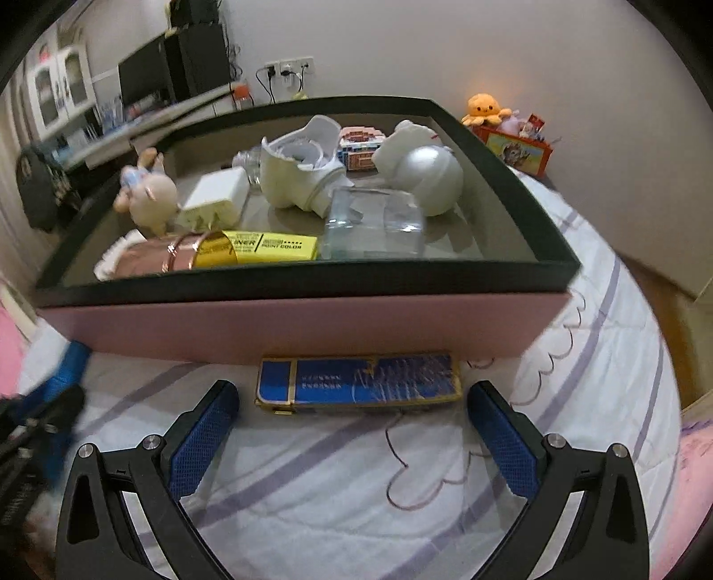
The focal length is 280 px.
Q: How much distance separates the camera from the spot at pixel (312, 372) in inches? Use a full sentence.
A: The camera is separated from the spot at pixel (312, 372) by 4.0 inches.
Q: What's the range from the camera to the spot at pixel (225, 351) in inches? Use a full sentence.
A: Seen from the camera, the spot at pixel (225, 351) lies at a depth of 4.1 inches.
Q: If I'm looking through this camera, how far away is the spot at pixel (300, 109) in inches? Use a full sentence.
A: In camera coordinates, the spot at pixel (300, 109) has a depth of 8.4 inches.
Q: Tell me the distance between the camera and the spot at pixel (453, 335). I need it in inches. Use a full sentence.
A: From the viewpoint of this photo, the spot at pixel (453, 335) is 3.7 inches away.
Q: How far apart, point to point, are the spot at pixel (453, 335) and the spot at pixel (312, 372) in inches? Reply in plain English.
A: Straight-line distance, the spot at pixel (453, 335) to the spot at pixel (312, 372): 2.1 inches.
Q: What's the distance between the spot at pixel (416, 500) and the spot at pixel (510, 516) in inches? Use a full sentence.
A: The 3D distance between the spot at pixel (416, 500) and the spot at pixel (510, 516) comes to 1.6 inches.
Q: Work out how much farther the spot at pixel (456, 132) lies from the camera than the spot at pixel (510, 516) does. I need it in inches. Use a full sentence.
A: Along the optical axis, the spot at pixel (456, 132) lies beyond the spot at pixel (510, 516) by 3.6 inches.
